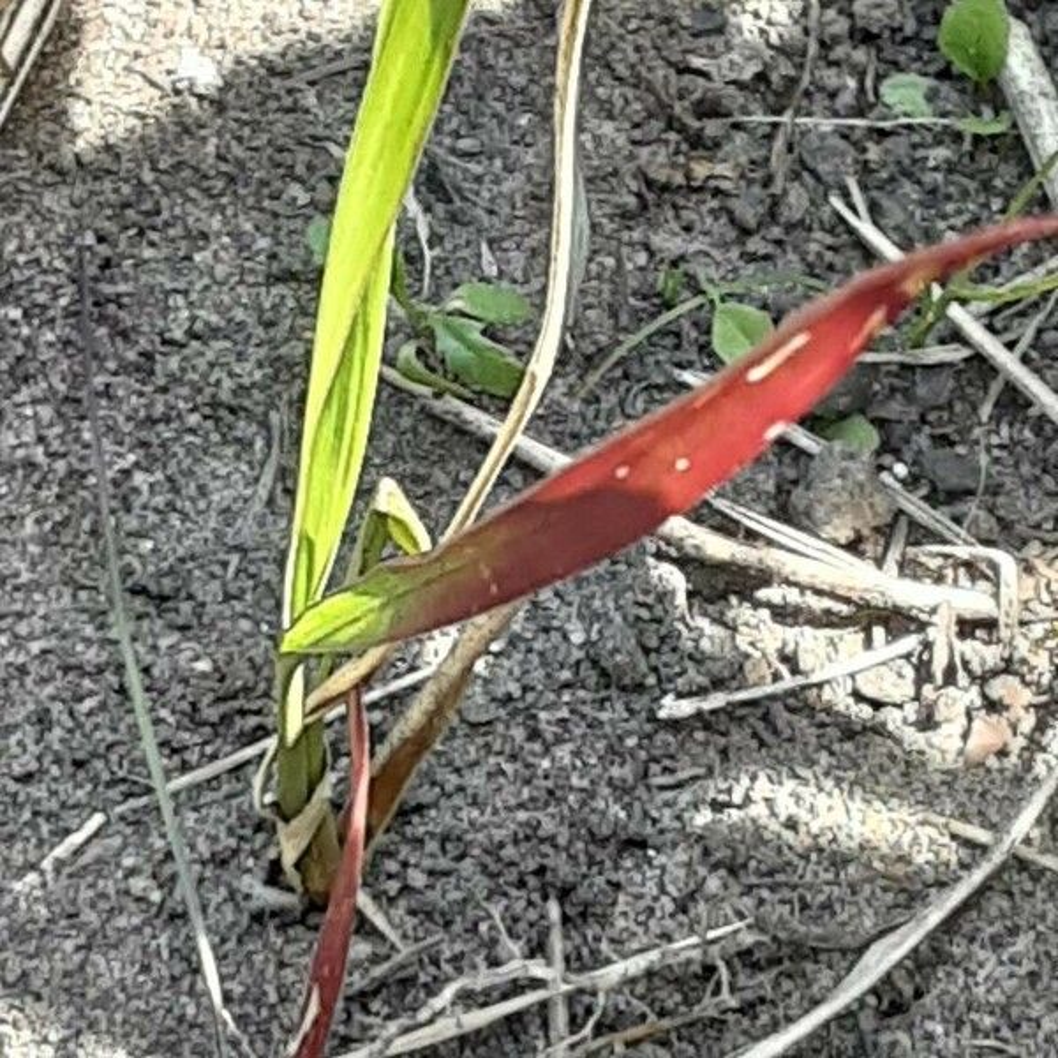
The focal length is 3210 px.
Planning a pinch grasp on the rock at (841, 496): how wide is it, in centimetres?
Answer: About 1.6 centimetres.
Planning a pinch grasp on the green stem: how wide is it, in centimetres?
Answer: About 0.7 centimetres.
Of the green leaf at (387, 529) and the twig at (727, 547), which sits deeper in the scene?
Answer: The twig.
